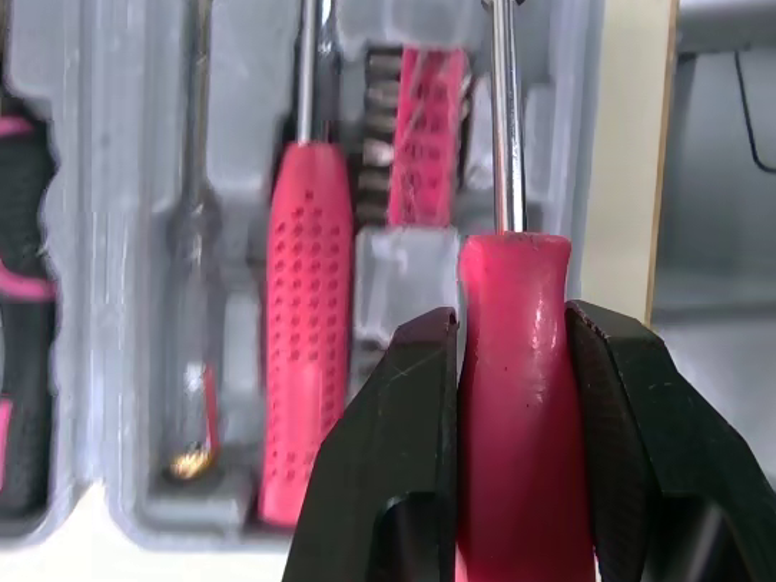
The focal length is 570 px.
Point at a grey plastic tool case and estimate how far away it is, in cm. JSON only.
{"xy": [96, 43], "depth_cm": 13.5}
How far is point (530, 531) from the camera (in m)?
0.073
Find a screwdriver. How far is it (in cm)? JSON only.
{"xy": [309, 231], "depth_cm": 14.5}
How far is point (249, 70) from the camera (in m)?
0.142
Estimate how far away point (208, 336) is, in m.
0.152
